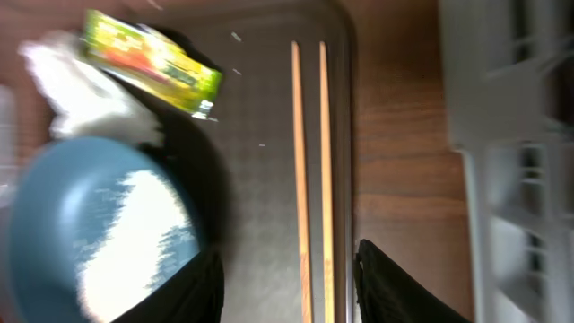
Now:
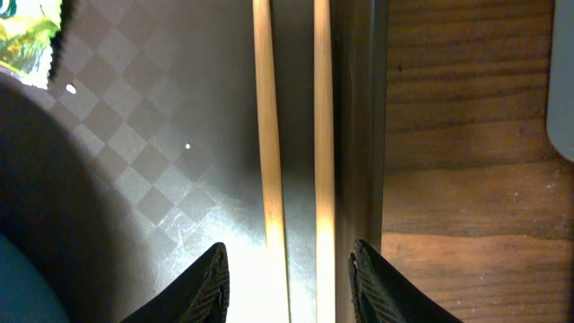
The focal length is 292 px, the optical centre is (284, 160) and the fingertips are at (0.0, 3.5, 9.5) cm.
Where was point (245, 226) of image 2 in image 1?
[287, 185]
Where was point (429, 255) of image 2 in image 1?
[388, 207]
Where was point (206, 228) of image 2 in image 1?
[268, 186]
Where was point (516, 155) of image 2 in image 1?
[433, 152]
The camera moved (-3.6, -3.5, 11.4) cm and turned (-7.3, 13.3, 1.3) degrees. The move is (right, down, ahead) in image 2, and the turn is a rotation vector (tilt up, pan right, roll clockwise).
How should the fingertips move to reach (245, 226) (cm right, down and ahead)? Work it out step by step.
Match in image 1: (287, 185)
Lens distortion: small
Without the rotation = (287, 185) rotated by (7.3, -13.3, -1.3) degrees = (218, 148)
Parallax in y = 148 - 226 = -78 px
Pixels from centre = 148 - 160 = -12 px
Depth = (focal length · move down - pixels from centre · move ahead) / parallax = (292 · (-3.5) - (-12) · 11.4) / (-78) = (-1022 - (-136.8)) / (-78) = -885.2 / (-78) = 11.3 cm
Right of the camera = (x - centre x) · depth / focal length = (245 - 284) · 11.3 / 292 = -1.5 cm
Down from the camera = (y - centre y) · depth / focal length = (226 - 160) · 11.3 / 292 = 2.6 cm
Offset = (right, down, depth) - fingertips = (-1.5, 2.6, 11.3) - (0.0, 3.5, 9.5) = (-1.5, -0.9, 1.8) cm
Between the fingers? no
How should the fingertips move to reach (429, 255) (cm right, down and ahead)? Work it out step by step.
Match in image 1: (388, 207)
Lens distortion: small
Without the rotation = (388, 207) rotated by (7.3, -13.3, -1.3) degrees = (316, 166)
Parallax in x = 316 - 429 = -113 px
Pixels from centre = 316 - 284 = 32 px
Depth = (focal length · move right - pixels from centre · move ahead) / parallax = (292 · (-3.6) - 32 · 11.4) / (-113) = (-1051.2 - 364.8) / (-113) = -1416 / (-113) = 12.5 cm
Right of the camera = (x - centre x) · depth / focal length = (429 - 284) · 12.5 / 292 = 6.2 cm
Down from the camera = (y - centre y) · depth / focal length = (255 - 160) · 12.5 / 292 = 4.1 cm
Offset = (right, down, depth) - fingertips = (6.2, 4.1, 12.5) - (0.0, 3.5, 9.5) = (6.2, 0.6, 3.0) cm
Between the fingers? no
